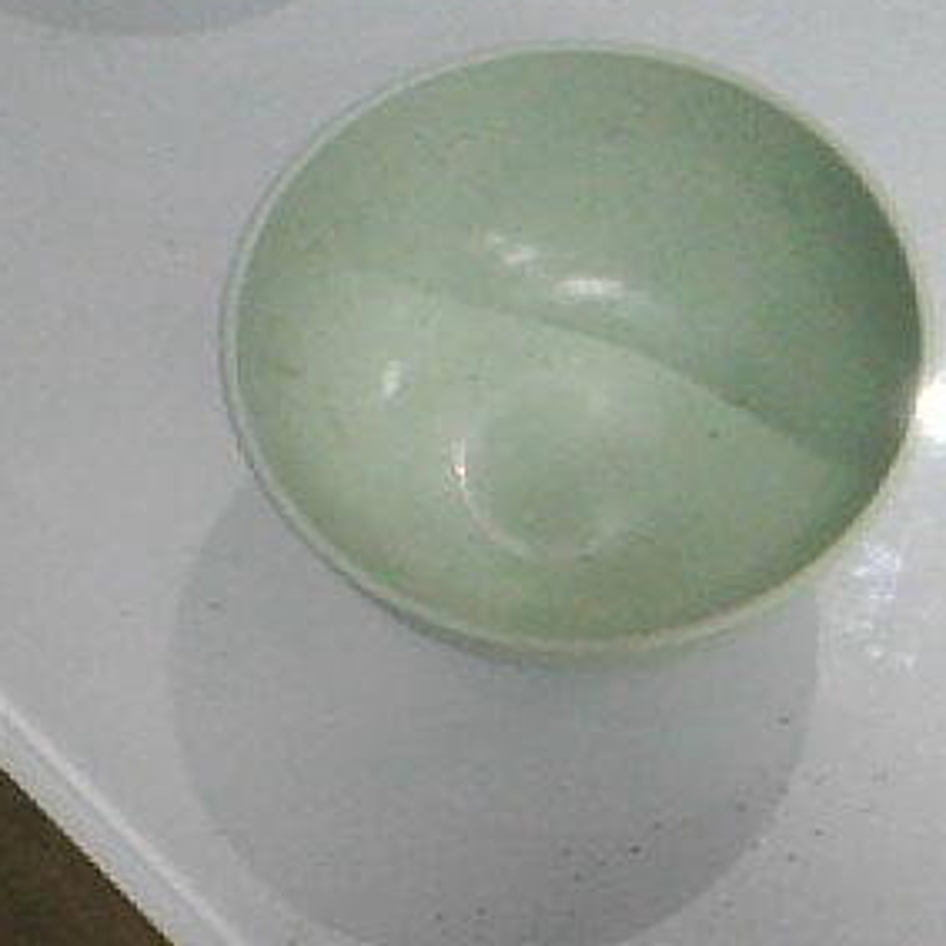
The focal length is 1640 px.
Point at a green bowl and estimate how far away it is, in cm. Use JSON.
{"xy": [573, 339], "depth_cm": 35.7}
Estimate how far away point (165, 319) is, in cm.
37.4
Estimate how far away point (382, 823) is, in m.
0.335
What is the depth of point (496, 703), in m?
0.345
